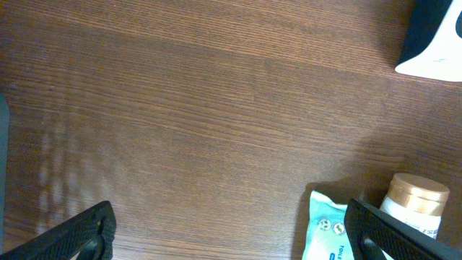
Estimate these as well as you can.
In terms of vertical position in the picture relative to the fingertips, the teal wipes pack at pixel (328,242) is further down.
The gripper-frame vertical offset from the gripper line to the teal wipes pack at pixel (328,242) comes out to 15.7 cm down.
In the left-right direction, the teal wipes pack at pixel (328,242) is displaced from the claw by 11.0 cm right.
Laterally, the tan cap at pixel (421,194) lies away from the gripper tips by 19.6 cm right.
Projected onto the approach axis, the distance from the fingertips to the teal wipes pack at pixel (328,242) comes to 11.0 cm.
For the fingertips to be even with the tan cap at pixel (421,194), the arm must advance 11.5 cm.
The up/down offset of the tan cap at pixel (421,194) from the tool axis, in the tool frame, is 9.2 cm down.
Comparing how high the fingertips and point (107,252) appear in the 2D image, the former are higher.
